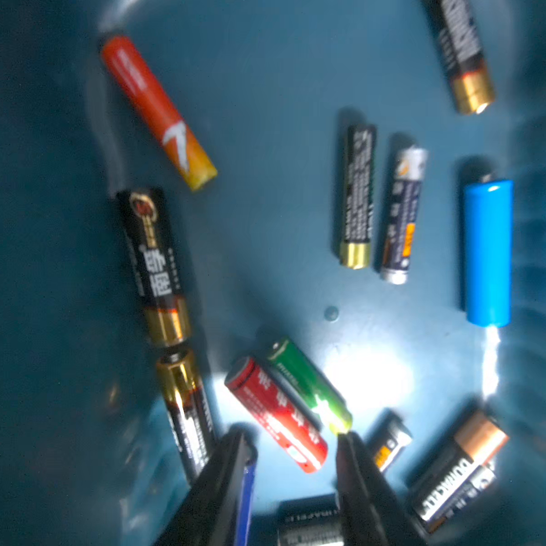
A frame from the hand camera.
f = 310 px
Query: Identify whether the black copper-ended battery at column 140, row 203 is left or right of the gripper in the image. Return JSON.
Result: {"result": "left"}
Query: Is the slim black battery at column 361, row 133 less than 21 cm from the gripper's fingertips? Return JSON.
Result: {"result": true}
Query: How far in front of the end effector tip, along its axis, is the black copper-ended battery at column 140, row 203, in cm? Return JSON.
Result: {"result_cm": 3.2}
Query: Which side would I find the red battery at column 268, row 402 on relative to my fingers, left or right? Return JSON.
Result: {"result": "left"}
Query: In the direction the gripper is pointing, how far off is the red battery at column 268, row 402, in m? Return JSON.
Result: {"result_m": 0.015}
